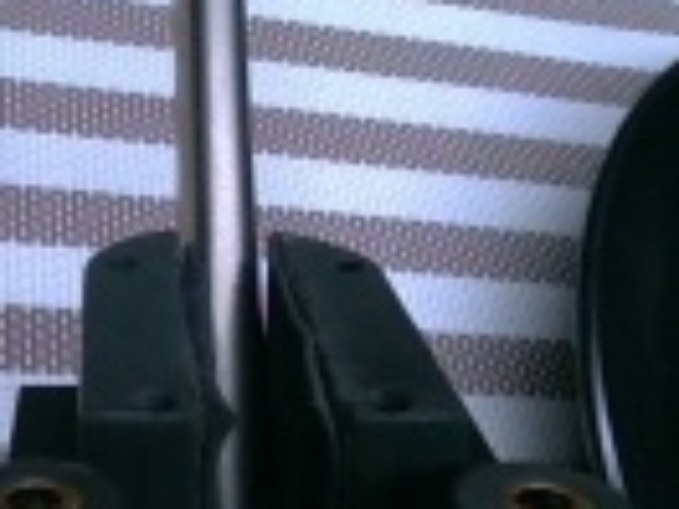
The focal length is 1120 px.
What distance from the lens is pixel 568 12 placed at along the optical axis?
0.829 ft

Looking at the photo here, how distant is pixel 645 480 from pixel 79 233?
0.296ft

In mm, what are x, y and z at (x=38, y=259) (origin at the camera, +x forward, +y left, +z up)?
(168, 47, -1)

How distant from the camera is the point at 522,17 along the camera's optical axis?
9.67 inches

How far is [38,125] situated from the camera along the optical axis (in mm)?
182

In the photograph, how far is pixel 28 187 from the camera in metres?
0.175

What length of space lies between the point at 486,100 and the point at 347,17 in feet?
0.103

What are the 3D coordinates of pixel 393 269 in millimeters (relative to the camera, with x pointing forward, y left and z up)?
(195, -8, -3)

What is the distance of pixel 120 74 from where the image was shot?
0.196m

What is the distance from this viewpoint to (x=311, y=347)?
0.090 meters

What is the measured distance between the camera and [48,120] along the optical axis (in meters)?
0.184

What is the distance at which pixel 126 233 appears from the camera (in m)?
0.178

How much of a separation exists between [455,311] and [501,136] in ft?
0.145

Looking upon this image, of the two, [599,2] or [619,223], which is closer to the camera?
[619,223]

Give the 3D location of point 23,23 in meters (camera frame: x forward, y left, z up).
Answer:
(0.193, 0.056, 0.041)

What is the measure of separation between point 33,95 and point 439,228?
0.075 metres

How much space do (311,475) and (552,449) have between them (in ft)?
0.357

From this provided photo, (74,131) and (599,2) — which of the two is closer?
(74,131)

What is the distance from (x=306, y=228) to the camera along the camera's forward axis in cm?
19.2
